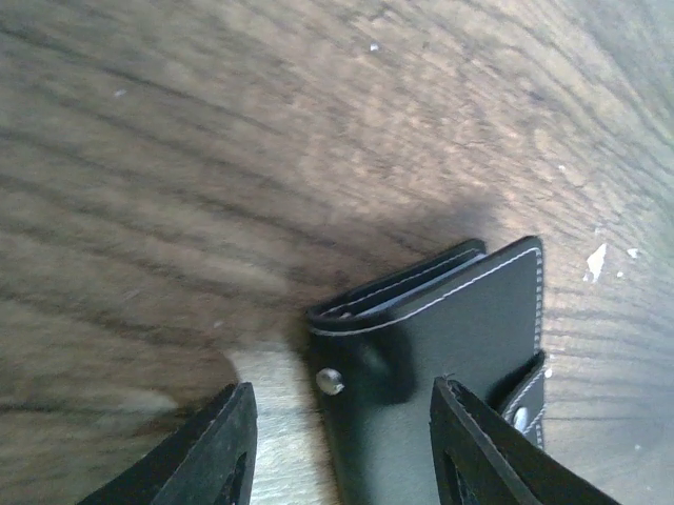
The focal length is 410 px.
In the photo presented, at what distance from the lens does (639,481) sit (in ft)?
0.94

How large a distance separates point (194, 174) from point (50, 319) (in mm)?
37

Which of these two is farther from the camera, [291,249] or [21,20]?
[291,249]

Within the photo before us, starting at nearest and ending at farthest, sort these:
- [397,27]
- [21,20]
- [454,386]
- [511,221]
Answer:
[21,20] < [454,386] < [397,27] < [511,221]

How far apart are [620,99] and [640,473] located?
260mm

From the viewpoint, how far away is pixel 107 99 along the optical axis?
0.07m

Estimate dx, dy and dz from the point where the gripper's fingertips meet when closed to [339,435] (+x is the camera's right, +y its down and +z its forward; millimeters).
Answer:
(-1, 11, 9)

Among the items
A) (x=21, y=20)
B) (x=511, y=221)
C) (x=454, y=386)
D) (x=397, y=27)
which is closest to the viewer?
(x=21, y=20)

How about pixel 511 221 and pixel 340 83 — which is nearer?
pixel 340 83

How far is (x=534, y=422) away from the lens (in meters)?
0.14

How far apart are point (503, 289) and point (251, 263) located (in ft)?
0.23

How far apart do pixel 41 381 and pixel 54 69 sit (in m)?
0.05

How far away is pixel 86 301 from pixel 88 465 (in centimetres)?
3.3

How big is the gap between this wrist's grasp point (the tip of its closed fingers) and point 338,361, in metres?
0.01

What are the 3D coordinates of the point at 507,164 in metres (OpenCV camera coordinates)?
(0.058, -0.032, 0.143)

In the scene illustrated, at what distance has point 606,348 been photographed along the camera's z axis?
8.59 inches

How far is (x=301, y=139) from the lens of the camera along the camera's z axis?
9.6 centimetres

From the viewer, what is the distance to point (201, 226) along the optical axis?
8.6 cm

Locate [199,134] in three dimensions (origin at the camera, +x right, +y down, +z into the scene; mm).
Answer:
(-28, -25, 83)

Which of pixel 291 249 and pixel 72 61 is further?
pixel 291 249

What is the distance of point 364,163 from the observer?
10.7 cm

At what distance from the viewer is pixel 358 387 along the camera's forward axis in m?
0.10

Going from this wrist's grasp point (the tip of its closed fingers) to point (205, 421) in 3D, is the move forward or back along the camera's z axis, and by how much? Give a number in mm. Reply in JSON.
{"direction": "back", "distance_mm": 23}

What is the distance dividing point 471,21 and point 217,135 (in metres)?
0.09

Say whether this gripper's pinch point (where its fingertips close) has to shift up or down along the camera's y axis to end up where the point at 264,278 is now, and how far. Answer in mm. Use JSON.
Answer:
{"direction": "up", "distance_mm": 30}

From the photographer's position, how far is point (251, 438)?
91mm

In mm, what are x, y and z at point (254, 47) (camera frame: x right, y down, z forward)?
(-18, -44, 86)
